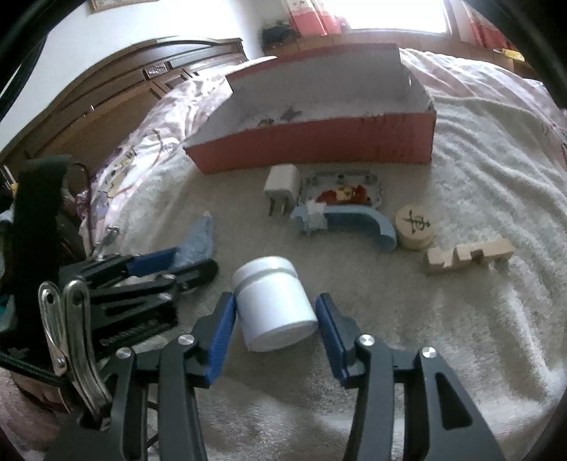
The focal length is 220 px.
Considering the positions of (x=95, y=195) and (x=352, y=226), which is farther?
(x=95, y=195)

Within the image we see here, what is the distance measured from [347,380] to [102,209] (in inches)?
21.15

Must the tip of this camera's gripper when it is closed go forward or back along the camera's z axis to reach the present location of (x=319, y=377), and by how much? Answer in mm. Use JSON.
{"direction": "back", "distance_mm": 23}

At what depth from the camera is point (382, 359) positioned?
0.197 feet

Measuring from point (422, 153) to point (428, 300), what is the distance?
12.6cm

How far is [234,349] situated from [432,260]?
0.458 feet

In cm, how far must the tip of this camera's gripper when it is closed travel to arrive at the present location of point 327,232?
6.4

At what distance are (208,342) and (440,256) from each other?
0.13m

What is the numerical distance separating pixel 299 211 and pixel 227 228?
0.08 m

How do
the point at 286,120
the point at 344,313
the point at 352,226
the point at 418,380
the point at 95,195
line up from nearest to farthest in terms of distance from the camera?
the point at 418,380 → the point at 344,313 → the point at 352,226 → the point at 286,120 → the point at 95,195

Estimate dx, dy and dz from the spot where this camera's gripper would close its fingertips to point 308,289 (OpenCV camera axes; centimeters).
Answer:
(2.1, -0.6, 1.0)

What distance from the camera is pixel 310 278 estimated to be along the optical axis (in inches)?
5.63

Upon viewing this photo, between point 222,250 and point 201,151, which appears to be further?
point 201,151

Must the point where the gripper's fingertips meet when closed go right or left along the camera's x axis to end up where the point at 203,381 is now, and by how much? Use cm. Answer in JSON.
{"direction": "left", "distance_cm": 2.5}

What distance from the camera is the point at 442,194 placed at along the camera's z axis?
0.435ft

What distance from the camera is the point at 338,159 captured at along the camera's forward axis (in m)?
0.19

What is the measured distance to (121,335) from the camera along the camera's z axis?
0.263 ft

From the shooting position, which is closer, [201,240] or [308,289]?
[308,289]

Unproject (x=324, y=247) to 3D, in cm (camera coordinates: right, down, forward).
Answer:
(3.6, 0.3, 15.1)

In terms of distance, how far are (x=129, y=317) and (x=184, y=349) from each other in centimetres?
4.2

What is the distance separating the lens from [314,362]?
112 mm

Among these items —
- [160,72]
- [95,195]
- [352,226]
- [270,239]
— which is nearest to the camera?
[352,226]

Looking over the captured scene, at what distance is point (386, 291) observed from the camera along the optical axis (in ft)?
0.39

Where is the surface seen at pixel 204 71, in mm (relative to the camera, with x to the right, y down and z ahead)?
(-475, -1172, 1079)

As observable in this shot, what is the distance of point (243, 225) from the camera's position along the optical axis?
194 millimetres

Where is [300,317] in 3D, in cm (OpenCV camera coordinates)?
(1.2, 3.5, 9.6)

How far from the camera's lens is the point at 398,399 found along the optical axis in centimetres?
8.2
